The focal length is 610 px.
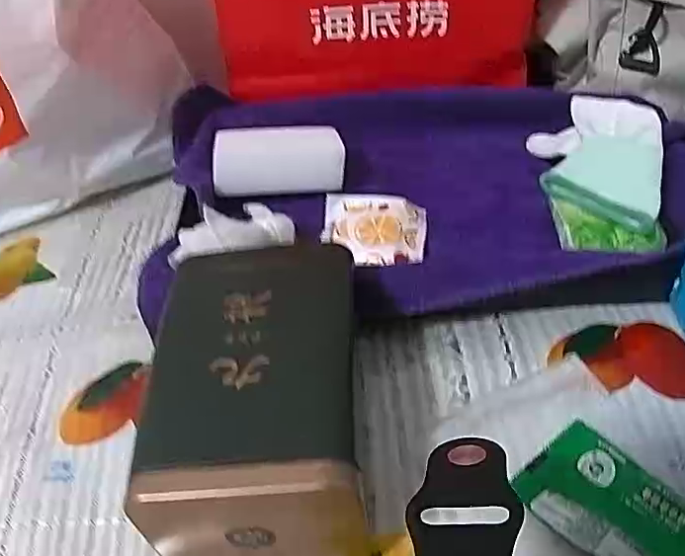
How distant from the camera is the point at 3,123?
0.35 meters

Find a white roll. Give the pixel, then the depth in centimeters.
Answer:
[276,161], 37.7 centimeters

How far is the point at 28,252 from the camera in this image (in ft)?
1.30

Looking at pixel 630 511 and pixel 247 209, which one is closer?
pixel 630 511

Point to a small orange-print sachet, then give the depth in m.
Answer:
[373, 228], 0.354 m

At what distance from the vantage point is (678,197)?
14.25 inches

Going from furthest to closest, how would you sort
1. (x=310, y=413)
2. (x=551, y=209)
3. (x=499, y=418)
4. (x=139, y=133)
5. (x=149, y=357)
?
(x=139, y=133) → (x=551, y=209) → (x=149, y=357) → (x=499, y=418) → (x=310, y=413)

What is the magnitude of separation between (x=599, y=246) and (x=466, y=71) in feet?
0.66

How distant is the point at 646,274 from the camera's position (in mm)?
291

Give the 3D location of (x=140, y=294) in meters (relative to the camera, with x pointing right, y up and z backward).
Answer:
(-0.099, -0.004, -0.289)

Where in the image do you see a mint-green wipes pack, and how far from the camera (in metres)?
(605, 185), 0.333 metres

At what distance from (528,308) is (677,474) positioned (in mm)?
116

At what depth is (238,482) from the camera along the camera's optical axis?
17.8 centimetres

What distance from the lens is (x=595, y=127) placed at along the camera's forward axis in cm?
35.9

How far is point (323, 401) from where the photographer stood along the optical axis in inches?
7.78

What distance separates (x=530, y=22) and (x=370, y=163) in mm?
166

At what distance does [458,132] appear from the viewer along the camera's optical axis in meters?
0.45

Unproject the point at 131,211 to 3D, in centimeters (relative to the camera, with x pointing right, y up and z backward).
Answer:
(-14.9, 5.3, -41.5)

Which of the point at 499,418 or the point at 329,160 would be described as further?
the point at 329,160

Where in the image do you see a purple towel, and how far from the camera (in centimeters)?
[450,195], 38.9 centimeters

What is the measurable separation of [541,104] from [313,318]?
1.009ft
